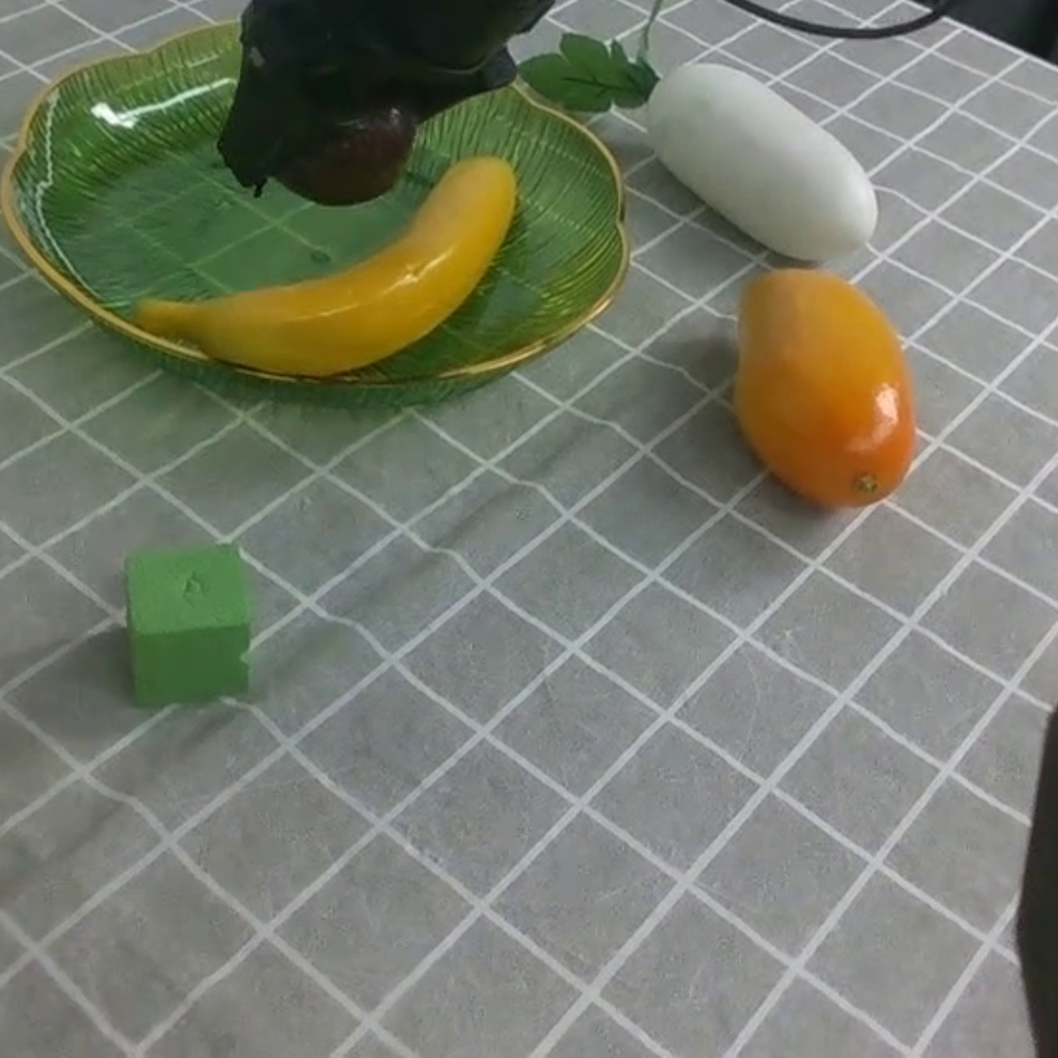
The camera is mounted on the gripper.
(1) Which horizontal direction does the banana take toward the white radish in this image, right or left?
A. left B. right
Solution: B
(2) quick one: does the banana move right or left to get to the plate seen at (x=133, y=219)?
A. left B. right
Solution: A
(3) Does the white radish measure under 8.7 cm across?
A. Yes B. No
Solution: A
